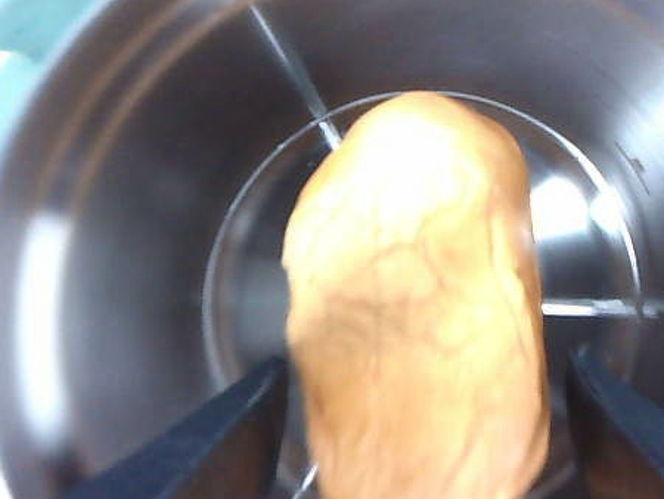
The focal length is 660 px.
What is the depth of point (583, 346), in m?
0.200
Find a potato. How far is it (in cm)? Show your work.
Location: (415, 331)
Endpoints: (288, 334), (540, 315)
Size in the image = √((540 - 288)² + (334 - 315)²) = 253 px
Actual size ≈ 4.6 cm
Depth = focal length · actual size / size in the image = 660 · 4.6 / 253 = 12.0 cm
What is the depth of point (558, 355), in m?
0.203
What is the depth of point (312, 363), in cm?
11.9
